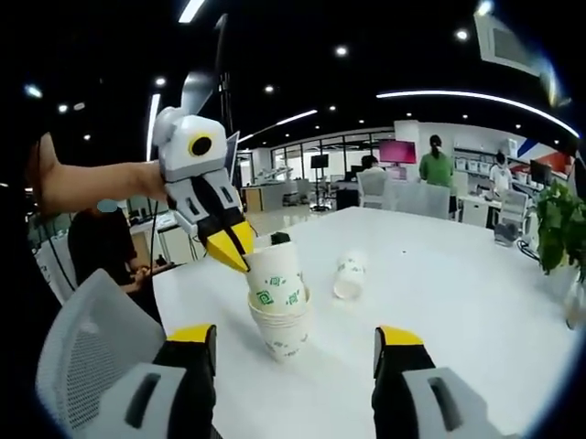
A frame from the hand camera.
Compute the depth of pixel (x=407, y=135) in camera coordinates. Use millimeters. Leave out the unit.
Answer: 3544
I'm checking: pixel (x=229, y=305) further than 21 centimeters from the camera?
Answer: Yes.
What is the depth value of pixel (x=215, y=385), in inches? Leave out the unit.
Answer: 7.0
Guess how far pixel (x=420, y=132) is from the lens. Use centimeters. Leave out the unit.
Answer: 335.2
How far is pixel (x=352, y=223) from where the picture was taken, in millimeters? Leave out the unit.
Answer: 865
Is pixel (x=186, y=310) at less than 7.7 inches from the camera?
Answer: No.
